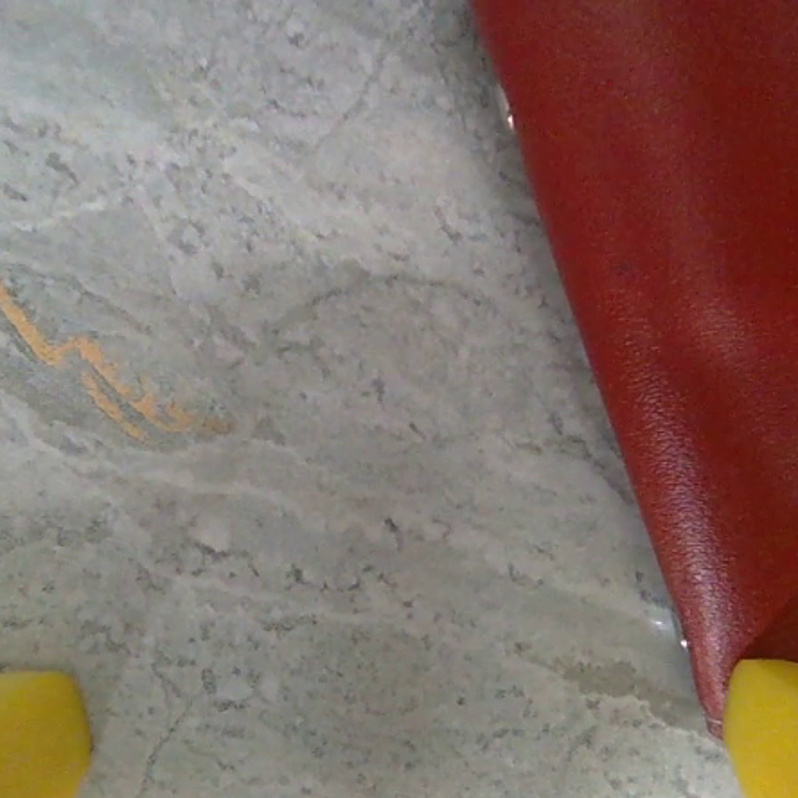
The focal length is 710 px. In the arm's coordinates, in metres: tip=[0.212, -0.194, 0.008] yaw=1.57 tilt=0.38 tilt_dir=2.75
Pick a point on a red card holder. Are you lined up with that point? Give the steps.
Red card holder: pixel (739, 160)
Going straight down, the gripper lands at: (392, 685)
Offset right in the picture ≈ 0.039 m
Offset up in the picture ≈ 0.067 m
Picture right, in the arm's axes = (cos(yaw), sin(yaw)) = (cos(1.57), sin(1.57)) = (0.001, 1.000)
Picture up, in the arm's axes = (-sin(yaw), cos(yaw)) = (-1.000, 0.001)
Move = offset right × picture right + offset up × picture up = 0.039 × (0.001, 1.000) + 0.067 × (-1.000, 0.001) = (-0.067, 0.039) m
Goal = tip + move = (0.212, -0.194) + (-0.067, 0.039) = (0.145, -0.155) m
Distance to move = √((-0.067)² + 0.039²) = 0.078 m
Lined up (within 0.02 m)? 0.078 ≥ 0.02, so no
